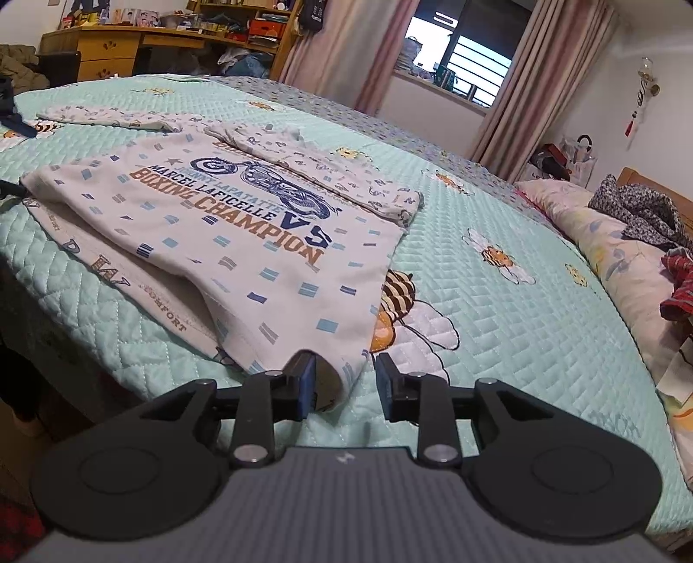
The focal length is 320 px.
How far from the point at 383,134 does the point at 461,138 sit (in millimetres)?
1523

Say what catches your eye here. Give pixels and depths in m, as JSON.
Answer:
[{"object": "quilted bed", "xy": [498, 329], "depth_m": 0.295}]

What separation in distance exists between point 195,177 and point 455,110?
252.1 cm

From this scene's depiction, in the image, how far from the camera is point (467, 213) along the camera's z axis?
616 millimetres

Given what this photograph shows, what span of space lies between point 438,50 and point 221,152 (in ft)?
10.535

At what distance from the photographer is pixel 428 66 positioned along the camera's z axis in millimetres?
2481

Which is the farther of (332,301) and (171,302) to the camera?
(332,301)

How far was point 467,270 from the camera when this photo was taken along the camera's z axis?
0.377 meters

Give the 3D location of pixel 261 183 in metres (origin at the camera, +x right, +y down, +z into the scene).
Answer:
(-0.098, -0.112, 0.354)

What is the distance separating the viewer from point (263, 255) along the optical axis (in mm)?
251

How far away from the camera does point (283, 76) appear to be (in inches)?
84.59

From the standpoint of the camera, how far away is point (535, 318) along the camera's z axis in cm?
34.9

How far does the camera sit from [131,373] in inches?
5.63

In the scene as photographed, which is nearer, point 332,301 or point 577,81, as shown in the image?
point 332,301

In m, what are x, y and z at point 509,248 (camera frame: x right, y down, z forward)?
(0.298, -0.060, 0.540)

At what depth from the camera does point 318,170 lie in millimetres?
462

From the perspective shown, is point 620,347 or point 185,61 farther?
point 185,61

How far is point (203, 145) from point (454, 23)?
11.048ft
